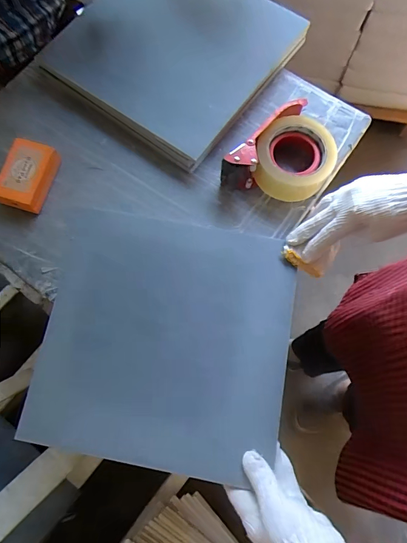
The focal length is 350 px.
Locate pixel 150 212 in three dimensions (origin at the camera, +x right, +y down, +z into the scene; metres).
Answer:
(-0.074, -0.083, 0.494)

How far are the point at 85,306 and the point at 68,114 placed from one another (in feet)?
1.047

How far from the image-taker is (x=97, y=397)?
1.355 ft

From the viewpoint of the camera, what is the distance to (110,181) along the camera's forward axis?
0.518m

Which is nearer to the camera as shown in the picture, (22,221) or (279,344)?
(279,344)

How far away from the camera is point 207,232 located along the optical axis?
0.489 metres

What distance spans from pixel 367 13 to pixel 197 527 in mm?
1263

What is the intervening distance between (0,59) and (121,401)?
2.078 feet

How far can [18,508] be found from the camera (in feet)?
1.792

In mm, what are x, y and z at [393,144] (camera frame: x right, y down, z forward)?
(656, -440, 1246)

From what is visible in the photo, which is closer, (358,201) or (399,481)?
(358,201)

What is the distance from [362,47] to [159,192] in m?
0.894

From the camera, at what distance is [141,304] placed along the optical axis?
464 millimetres

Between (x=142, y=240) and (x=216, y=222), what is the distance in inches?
4.16

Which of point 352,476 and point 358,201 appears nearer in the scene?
point 358,201

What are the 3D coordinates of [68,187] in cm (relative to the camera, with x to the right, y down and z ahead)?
(-19.8, -12.3, 51.6)

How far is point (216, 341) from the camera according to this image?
0.455 metres

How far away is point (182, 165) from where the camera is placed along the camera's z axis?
0.515 meters

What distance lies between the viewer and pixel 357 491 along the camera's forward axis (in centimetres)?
54.6

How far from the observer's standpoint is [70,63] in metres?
0.522

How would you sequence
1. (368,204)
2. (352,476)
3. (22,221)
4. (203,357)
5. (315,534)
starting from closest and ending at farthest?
(315,534) → (368,204) → (203,357) → (22,221) → (352,476)

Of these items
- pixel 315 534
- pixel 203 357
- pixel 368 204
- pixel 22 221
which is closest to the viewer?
pixel 315 534

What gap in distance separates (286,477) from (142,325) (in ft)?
0.816
